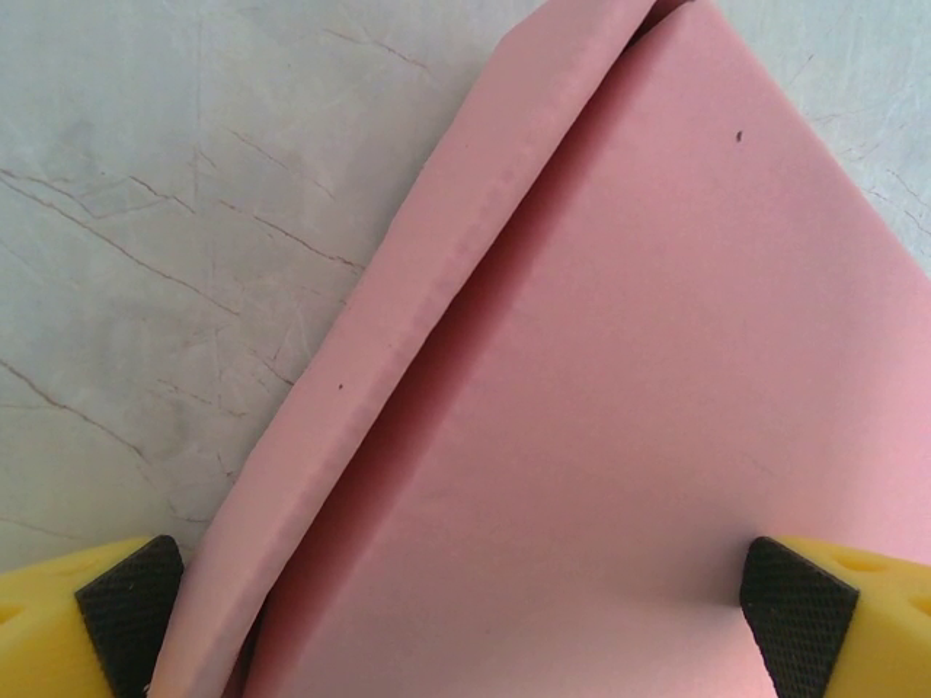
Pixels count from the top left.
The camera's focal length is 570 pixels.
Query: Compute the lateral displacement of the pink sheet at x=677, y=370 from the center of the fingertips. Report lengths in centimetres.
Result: My estimate is 3.4 centimetres right.
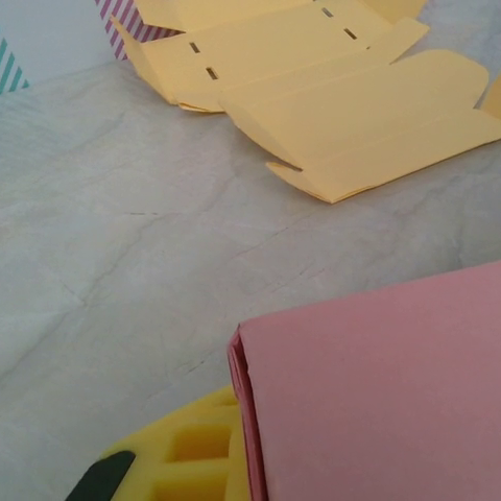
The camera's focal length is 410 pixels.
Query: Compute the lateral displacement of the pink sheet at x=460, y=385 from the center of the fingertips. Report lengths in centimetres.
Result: My estimate is 2.3 centimetres right.
